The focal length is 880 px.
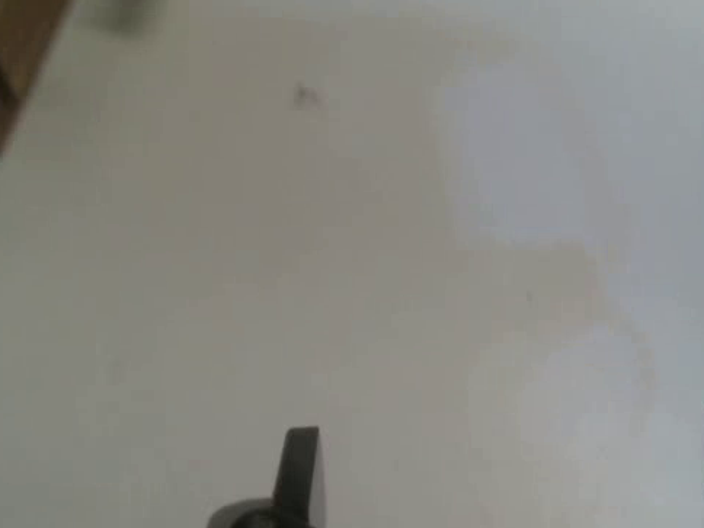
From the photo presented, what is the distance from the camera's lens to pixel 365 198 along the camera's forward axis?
372 mm

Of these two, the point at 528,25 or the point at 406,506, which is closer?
the point at 406,506

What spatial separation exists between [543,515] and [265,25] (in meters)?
0.240

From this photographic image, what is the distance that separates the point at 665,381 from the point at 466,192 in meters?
0.111

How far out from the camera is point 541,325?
1.161 feet

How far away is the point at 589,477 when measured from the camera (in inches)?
13.07

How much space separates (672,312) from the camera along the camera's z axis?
0.360 metres

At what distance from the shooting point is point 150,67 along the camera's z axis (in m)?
0.387

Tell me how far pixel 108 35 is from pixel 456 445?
231 millimetres

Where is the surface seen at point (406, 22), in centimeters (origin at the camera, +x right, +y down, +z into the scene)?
(2.5, -11.0, 40.5)

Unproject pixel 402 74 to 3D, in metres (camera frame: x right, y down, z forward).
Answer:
(0.022, -0.084, 0.395)

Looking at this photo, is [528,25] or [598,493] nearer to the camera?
[598,493]

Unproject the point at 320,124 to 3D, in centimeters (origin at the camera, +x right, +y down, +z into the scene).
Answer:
(-1.4, -6.1, 38.3)

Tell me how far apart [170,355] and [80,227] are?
2.59 inches

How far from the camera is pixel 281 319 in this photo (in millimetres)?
347

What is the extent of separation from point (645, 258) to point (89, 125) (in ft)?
0.784

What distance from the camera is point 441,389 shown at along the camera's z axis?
34.1 centimetres

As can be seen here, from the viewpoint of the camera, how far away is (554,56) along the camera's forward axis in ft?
1.327

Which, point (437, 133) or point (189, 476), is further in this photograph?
point (437, 133)

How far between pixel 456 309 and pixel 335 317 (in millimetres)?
49

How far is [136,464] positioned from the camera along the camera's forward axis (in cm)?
32.2
